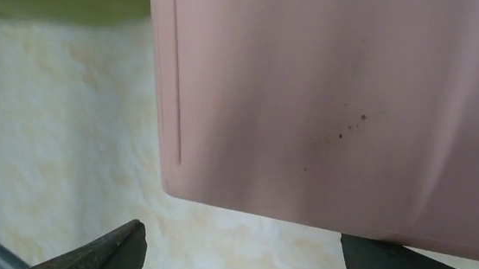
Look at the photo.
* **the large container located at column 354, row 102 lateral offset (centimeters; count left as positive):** -3.3
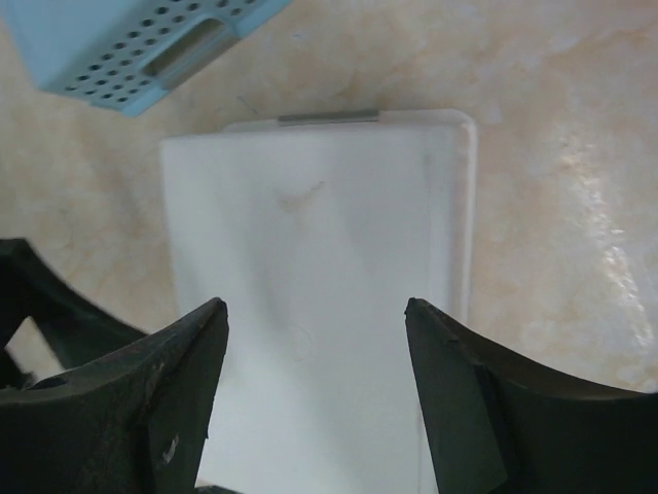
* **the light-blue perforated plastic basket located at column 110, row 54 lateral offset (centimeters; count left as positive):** +15.3
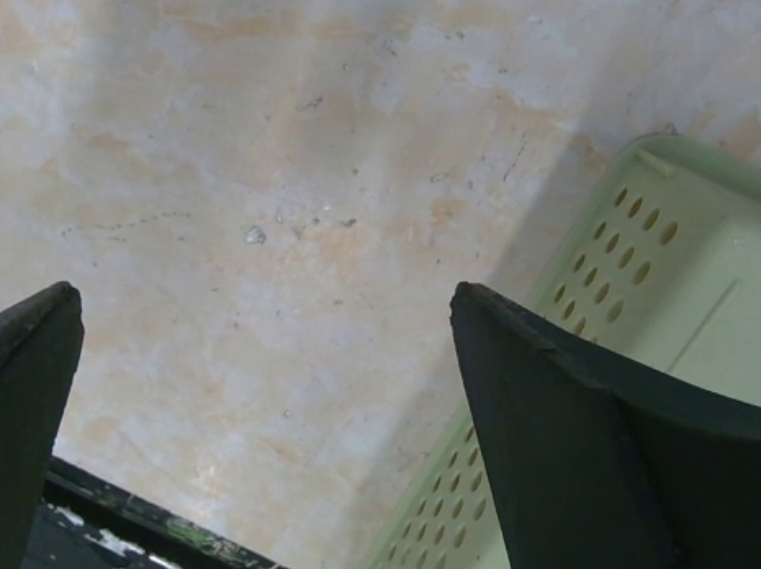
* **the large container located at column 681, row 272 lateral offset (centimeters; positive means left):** -11.6
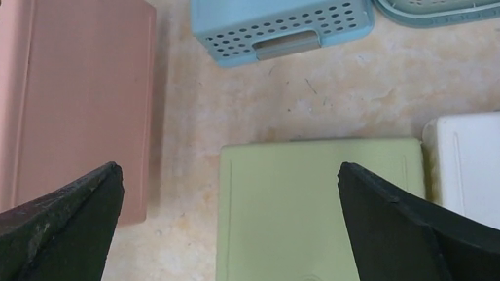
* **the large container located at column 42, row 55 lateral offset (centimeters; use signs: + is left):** +16.2
